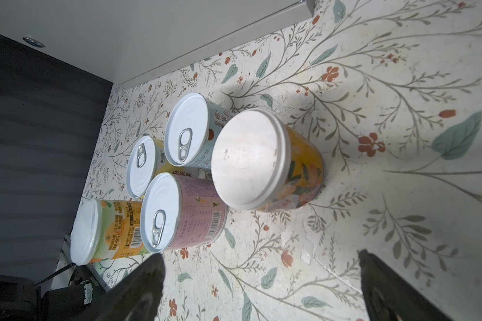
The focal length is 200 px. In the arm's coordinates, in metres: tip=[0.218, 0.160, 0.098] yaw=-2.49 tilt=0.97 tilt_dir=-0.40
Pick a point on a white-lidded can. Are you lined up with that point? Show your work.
White-lidded can: pixel (260, 160)
Spot straight below the gripper: (324, 247)
Gap right in the picture: about -0.009 m
Gap up in the picture: about 0.052 m
Picture right, in the arm's axes = (cos(yaw), sin(yaw)) = (cos(-2.49), sin(-2.49)) = (-0.795, -0.606)
Picture up, in the arm's axes = (-sin(yaw), cos(yaw)) = (0.606, -0.795)
Move = gap right * picture right + gap up * picture up = -0.009 * (-0.795, -0.606) + 0.052 * (0.606, -0.795) = (0.039, -0.036) m
Target = tip + move = (0.218, 0.160) + (0.039, -0.036) = (0.257, 0.124) m
Distance to move = sqrt(0.039^2 + (-0.036)^2) = 0.053 m
Lined up (within 0.02 m)? 0.053 >= 0.02, so no
